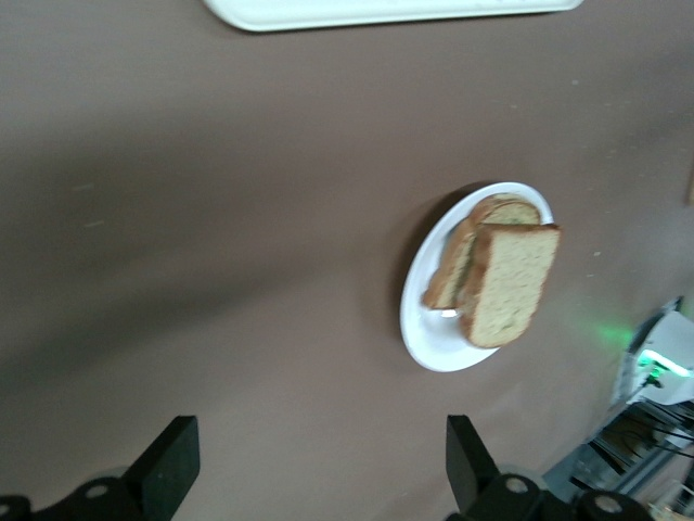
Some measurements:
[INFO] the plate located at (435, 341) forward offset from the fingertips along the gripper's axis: 31.1 cm
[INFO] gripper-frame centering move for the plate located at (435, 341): right 10.6 cm, down 5.2 cm
